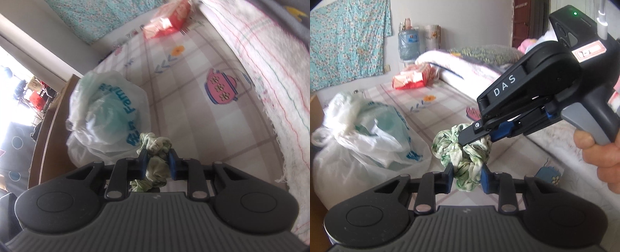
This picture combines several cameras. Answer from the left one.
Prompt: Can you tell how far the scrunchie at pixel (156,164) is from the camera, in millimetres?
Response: Approximately 123 millimetres.

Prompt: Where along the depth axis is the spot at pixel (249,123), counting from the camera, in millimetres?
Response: The depth is 151 millimetres.

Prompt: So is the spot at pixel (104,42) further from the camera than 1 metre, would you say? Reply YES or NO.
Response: YES

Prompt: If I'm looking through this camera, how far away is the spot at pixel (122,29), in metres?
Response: 1.671 metres from the camera.

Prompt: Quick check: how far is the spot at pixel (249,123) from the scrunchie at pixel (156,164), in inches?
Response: I get 4.7 inches.

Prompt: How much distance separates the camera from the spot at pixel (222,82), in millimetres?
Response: Approximately 200 millimetres.

